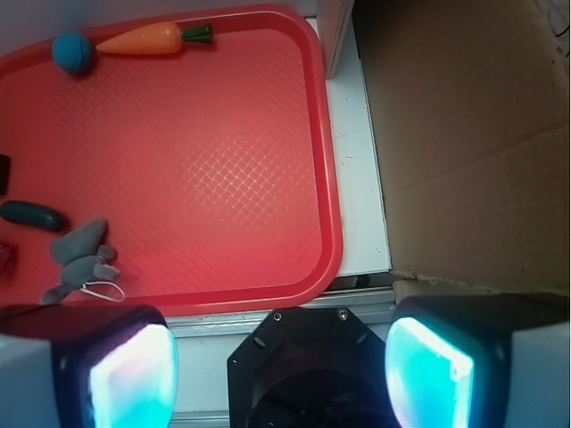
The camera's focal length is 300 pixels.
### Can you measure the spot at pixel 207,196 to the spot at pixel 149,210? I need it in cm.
~6.8 centimeters

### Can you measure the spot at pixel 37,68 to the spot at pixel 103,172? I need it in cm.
~17.1 centimeters

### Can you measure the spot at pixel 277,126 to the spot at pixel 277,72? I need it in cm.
~6.5 centimeters

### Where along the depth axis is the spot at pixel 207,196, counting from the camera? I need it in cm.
~33.2 centimeters

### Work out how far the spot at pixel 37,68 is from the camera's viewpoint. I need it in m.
~0.341 meters

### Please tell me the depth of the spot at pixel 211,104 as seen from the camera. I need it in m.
~0.338 meters

